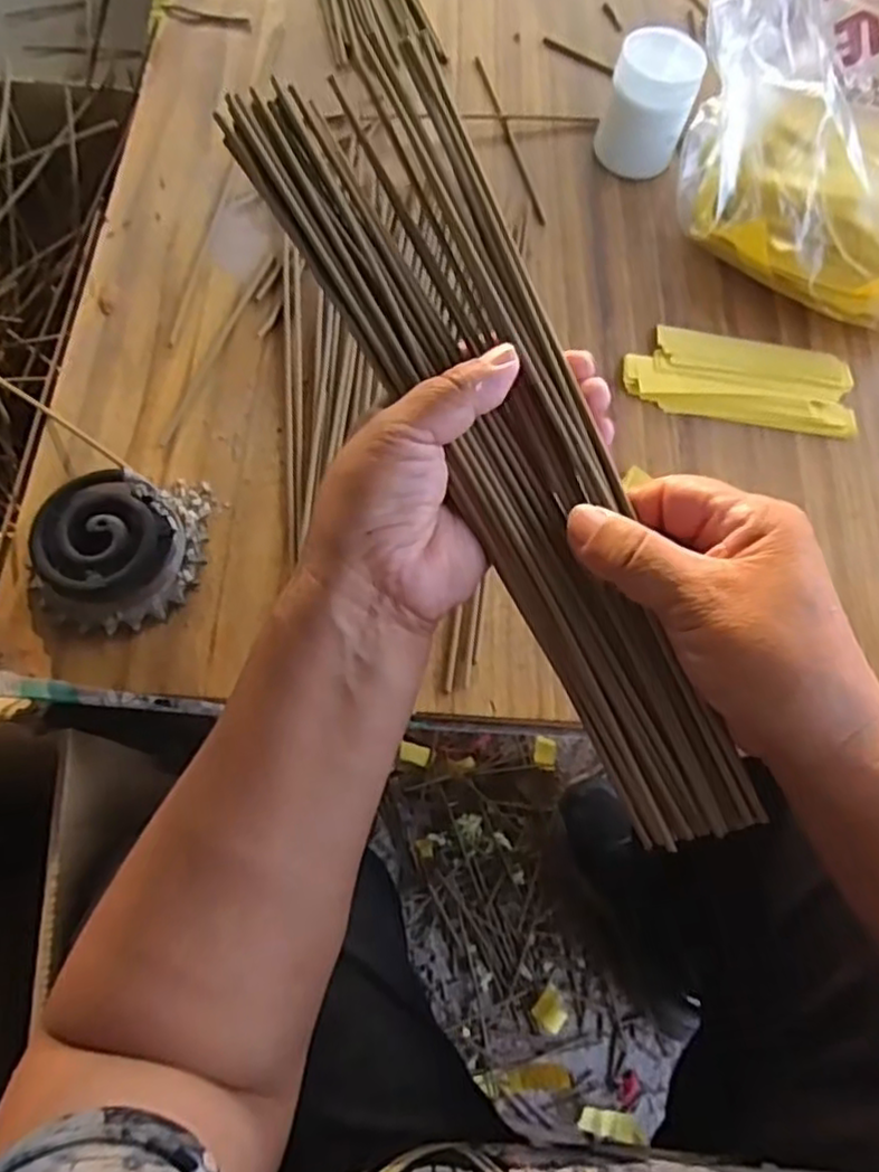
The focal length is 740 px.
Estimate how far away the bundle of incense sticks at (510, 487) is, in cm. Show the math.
Opposite edges: (274, 82), (725, 836)
True size ≈ 32.4 cm
Apparent size = √((725 − 274)² + (836 − 82)²) = 879 px
Distance = focal length × true size / apparent size = 740 × 32.4 / 879 = 27.3 cm
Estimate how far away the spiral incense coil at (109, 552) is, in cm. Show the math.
Opposite edges: (28, 552), (205, 552)
True size ≈ 9.0 cm
Apparent size = 205 − 28 = 177 px
Distance = focal length × true size / apparent size = 740 × 9.0 / 177 = 37.6 cm
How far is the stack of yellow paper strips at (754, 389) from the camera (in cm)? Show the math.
Opposite edges: (622, 371), (852, 410)
True size ≈ 14.5 cm
Apparent size = √((852 − 622)² + (410 − 371)²) = 233 px
Distance = focal length × true size / apparent size = 740 × 14.5 / 233 = 46.1 cm
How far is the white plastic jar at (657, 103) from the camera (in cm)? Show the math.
Opposite edges: (673, 28), (625, 179)
True size ≈ 10.5 cm
Apparent size = √((673 − 625)² + (179 − 28)²) = 158 px
Distance = focal length × true size / apparent size = 740 × 10.5 / 158 = 49.2 cm
